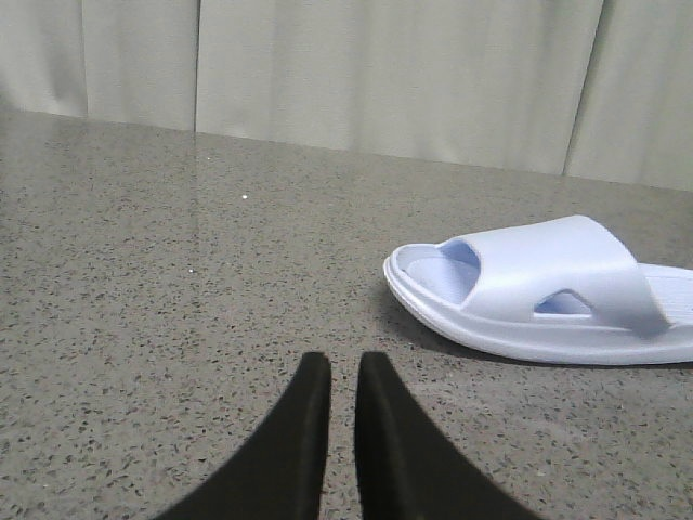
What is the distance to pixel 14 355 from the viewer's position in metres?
0.24

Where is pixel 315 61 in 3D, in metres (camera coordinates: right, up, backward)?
(-0.035, 0.194, -0.587)

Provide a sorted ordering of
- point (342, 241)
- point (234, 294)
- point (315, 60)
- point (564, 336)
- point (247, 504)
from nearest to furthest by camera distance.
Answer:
point (247, 504) < point (564, 336) < point (234, 294) < point (342, 241) < point (315, 60)

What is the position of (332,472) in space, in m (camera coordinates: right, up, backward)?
(-0.005, -0.087, -0.200)

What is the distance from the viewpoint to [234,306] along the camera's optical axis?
295 mm

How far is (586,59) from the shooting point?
59.3 centimetres

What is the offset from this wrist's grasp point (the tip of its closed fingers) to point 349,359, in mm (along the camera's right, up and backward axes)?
(1, -27, -147)

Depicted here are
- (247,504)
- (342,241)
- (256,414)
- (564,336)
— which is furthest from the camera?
(342,241)

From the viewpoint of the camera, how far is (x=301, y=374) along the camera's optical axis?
3.90 inches

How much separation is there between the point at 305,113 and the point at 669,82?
0.41 meters

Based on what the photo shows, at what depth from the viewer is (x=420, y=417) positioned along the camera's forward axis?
86mm

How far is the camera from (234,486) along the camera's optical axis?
66 millimetres

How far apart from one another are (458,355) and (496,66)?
1.372ft

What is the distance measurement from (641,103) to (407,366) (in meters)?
0.51

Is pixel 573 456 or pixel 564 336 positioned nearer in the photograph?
pixel 573 456

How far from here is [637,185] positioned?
64.0cm

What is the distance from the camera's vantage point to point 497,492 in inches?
2.65

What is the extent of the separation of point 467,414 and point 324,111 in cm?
44.1

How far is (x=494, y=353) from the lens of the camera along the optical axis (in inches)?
10.79

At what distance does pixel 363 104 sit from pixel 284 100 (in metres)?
0.09

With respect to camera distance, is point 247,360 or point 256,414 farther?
point 247,360

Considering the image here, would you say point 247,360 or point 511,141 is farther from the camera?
point 511,141

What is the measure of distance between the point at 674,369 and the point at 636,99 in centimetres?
42.3

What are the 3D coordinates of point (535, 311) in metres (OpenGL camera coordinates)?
(0.096, -0.037, -0.274)

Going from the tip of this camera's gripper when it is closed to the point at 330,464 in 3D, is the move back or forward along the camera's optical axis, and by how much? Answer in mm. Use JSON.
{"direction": "forward", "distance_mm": 87}

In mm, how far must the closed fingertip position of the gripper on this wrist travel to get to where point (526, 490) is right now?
127

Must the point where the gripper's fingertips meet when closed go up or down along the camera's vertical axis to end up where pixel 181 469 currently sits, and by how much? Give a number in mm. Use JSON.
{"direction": "down", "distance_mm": 50}
